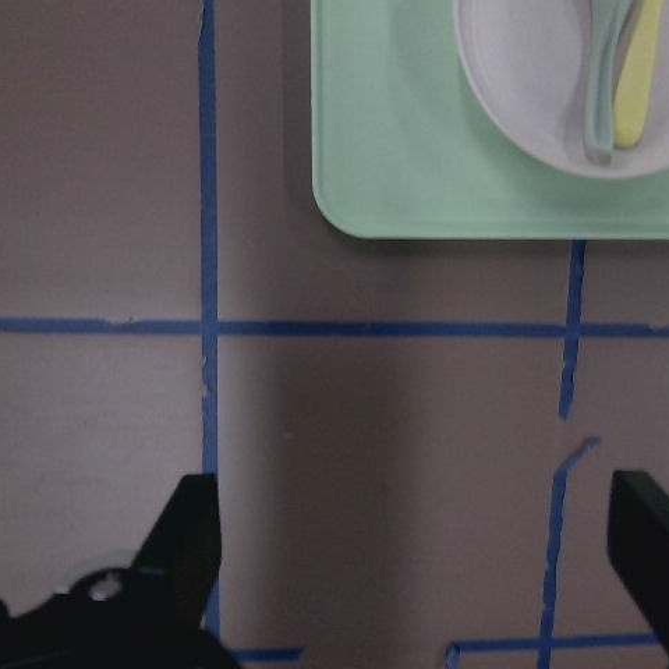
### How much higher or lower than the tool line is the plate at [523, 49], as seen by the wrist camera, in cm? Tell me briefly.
15.8 centimetres up relative to the gripper axis.

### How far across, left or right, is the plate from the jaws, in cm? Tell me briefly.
7.9 centimetres to the right or so.

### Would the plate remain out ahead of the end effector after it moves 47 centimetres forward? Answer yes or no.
no

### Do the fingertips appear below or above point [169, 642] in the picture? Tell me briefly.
In the picture, the fingertips are above point [169, 642].

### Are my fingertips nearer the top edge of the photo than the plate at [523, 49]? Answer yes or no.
No.

